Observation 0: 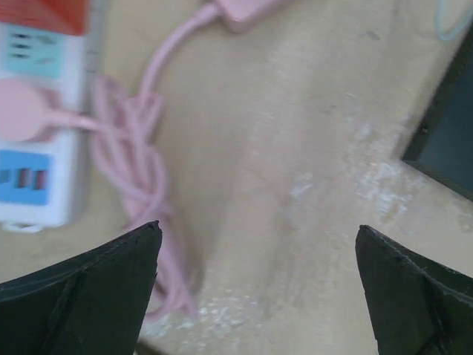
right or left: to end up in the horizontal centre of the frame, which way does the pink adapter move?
right
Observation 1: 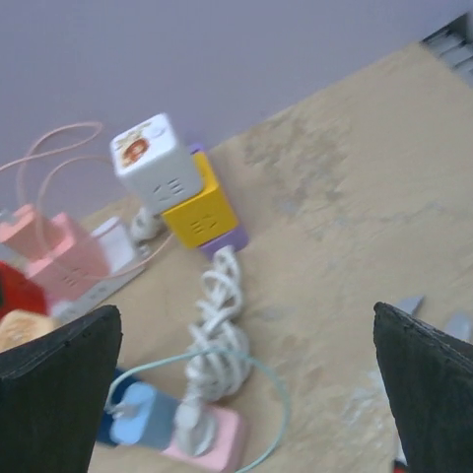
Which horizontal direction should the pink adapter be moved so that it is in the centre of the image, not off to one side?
right
